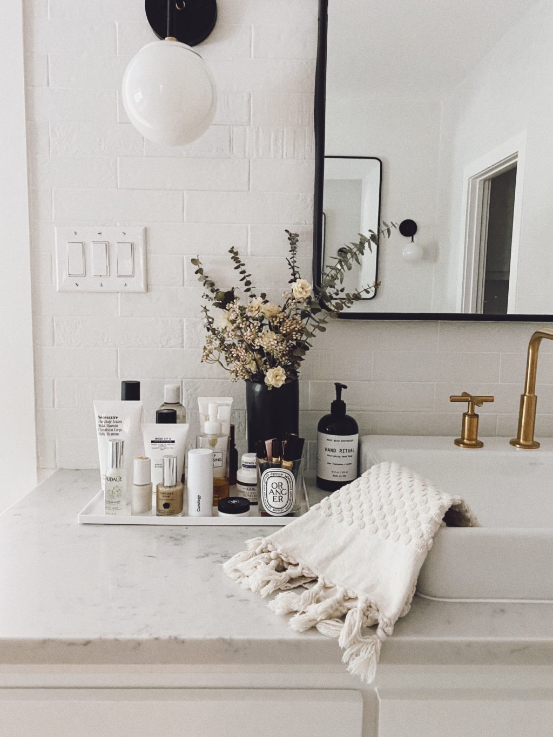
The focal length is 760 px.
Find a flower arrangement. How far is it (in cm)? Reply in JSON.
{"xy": [272, 324], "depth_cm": 124.3}
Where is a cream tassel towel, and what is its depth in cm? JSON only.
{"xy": [351, 560], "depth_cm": 97.8}
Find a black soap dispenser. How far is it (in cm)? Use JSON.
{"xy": [337, 446], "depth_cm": 126.0}
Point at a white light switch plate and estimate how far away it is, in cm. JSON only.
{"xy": [98, 254], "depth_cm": 135.0}
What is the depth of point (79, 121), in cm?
133.2
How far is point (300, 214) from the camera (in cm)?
135.7
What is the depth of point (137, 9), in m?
1.31
